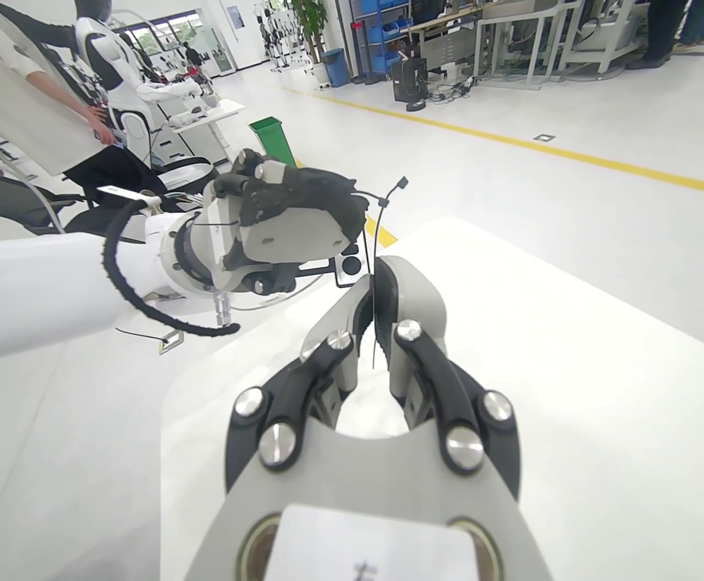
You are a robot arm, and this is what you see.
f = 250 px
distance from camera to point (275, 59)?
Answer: ~505.2 cm
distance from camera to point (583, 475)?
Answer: ~22.8 cm
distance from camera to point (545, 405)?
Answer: ~27.0 cm
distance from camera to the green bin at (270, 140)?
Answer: ~218.4 cm
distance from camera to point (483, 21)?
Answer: ~284.5 cm
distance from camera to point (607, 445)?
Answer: ~23.9 cm
